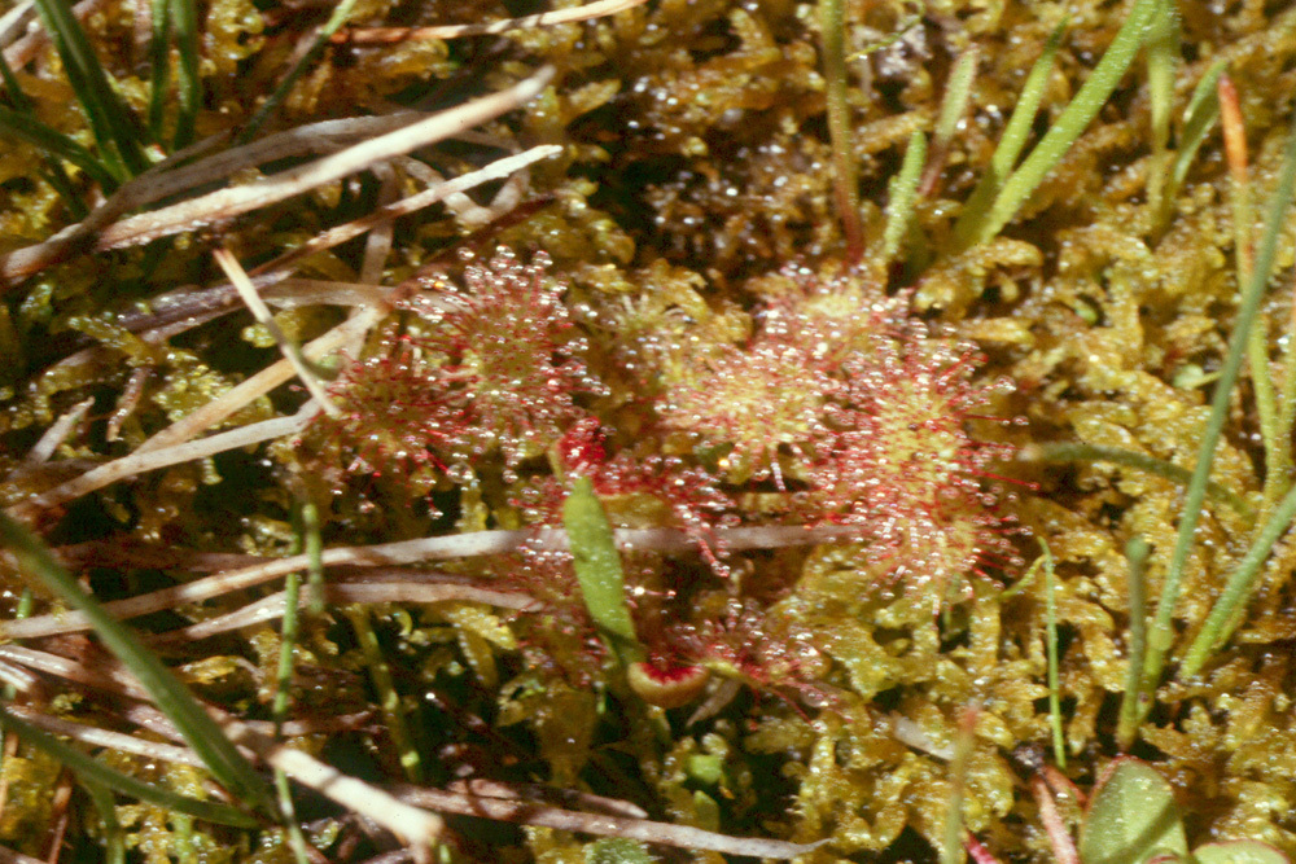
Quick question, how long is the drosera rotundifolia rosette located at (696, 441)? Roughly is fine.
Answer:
4 cm
